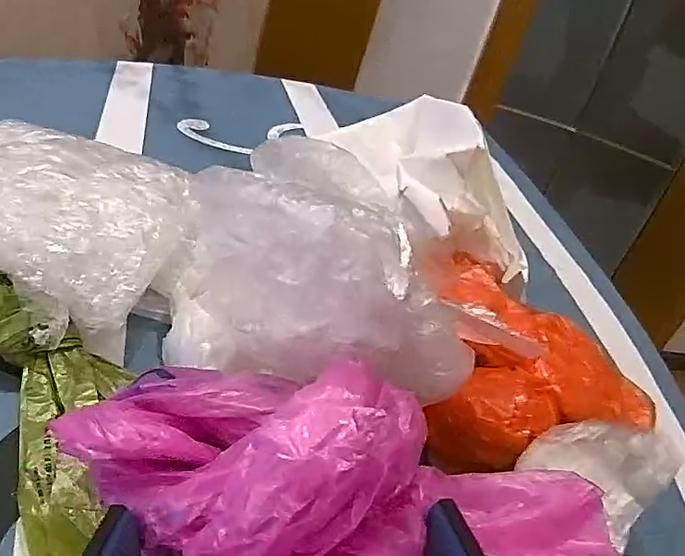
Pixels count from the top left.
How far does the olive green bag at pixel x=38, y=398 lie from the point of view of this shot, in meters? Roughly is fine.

0.15 m.

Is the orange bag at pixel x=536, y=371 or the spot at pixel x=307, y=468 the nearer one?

The spot at pixel x=307, y=468.

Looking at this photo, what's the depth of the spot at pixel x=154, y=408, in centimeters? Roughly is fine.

11 cm.

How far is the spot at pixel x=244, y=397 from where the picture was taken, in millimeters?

116 mm.

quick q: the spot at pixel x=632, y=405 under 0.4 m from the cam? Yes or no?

Yes.

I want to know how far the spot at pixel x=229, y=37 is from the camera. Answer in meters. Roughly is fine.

0.80 m.

